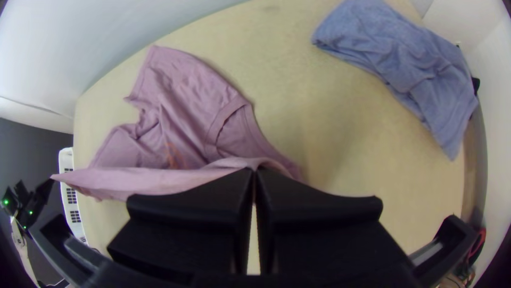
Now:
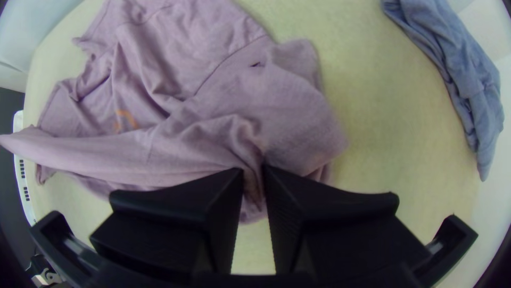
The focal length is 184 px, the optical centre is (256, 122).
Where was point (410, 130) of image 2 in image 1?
[343, 131]
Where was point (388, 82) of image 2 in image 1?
[320, 102]
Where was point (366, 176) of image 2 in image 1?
[308, 166]
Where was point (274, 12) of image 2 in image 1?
[243, 75]
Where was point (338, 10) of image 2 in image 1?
[282, 61]
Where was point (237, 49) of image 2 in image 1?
[225, 105]
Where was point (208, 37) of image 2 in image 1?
[210, 98]
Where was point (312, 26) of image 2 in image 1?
[265, 79]
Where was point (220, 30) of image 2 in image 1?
[215, 93]
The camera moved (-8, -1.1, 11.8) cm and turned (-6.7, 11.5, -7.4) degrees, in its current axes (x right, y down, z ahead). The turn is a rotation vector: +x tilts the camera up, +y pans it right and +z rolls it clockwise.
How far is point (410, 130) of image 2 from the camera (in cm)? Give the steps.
Same point in image 1: (343, 131)
Lens distortion: too large to triangulate
Estimated depth ≈ 13.1 cm
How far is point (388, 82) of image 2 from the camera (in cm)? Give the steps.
Same point in image 1: (320, 102)
Lens distortion: too large to triangulate
Estimated depth ≈ 13.6 cm
